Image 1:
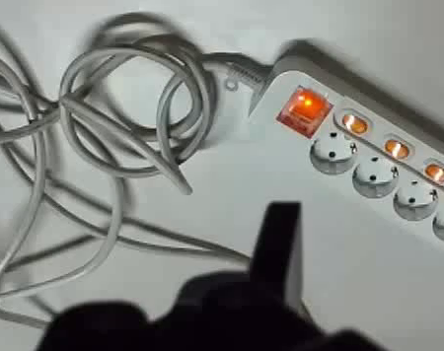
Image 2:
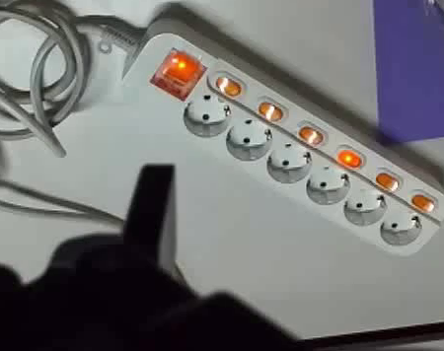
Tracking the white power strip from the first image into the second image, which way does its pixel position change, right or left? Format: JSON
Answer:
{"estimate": "left"}
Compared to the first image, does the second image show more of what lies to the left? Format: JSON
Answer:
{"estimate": "no"}
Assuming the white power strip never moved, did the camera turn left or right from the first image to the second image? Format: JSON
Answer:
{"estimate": "right"}
